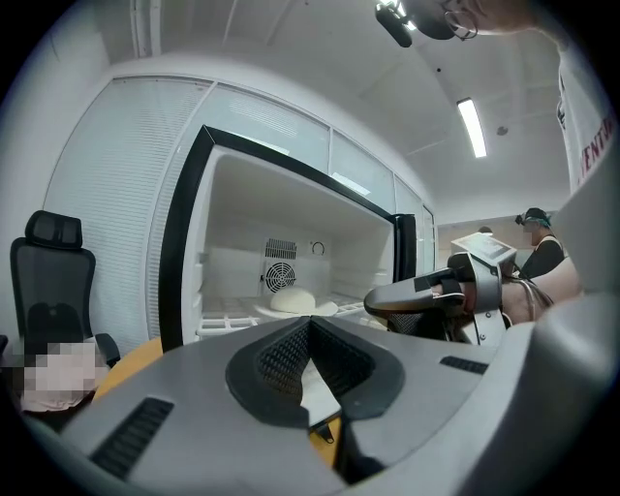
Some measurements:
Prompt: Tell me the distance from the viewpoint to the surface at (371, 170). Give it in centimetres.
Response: Roughly 145.9 centimetres from the viewpoint.

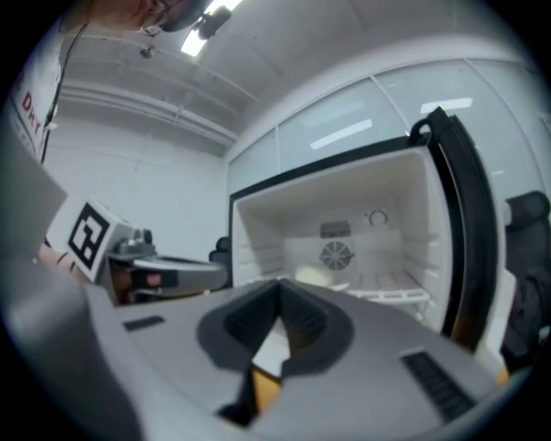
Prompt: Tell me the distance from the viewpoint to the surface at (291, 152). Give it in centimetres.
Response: Roughly 112.8 centimetres from the viewpoint.

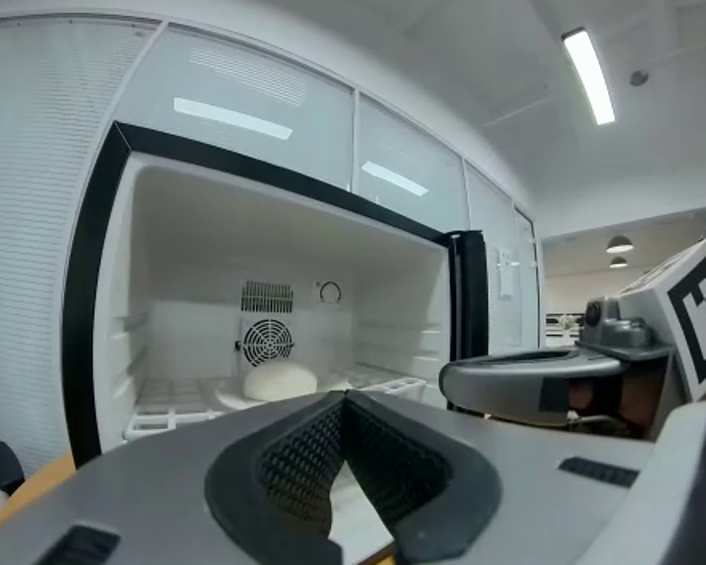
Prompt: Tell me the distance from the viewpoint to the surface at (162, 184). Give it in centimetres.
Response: Roughly 13.6 centimetres from the viewpoint.

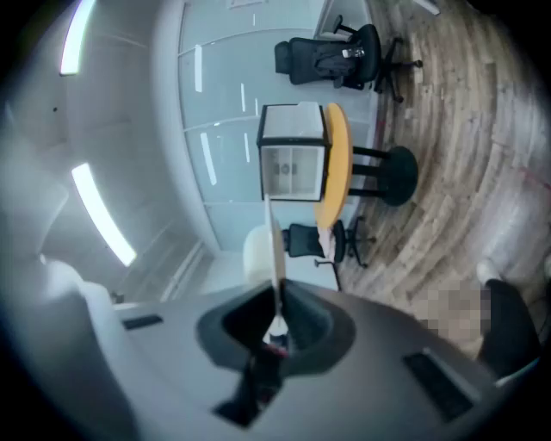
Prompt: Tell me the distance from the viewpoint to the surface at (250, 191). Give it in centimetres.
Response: Roughly 171.4 centimetres from the viewpoint.

